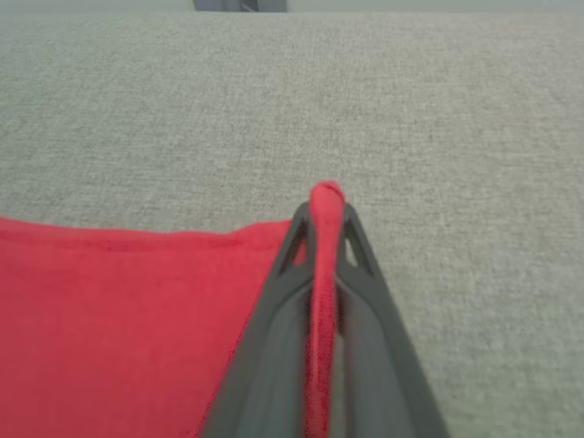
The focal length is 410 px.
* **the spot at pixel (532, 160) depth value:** 0.137m
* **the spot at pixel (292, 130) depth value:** 0.158m
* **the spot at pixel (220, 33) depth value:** 0.214m
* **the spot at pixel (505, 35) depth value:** 0.193m
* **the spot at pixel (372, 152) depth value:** 0.146m
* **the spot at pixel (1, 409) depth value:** 0.100m
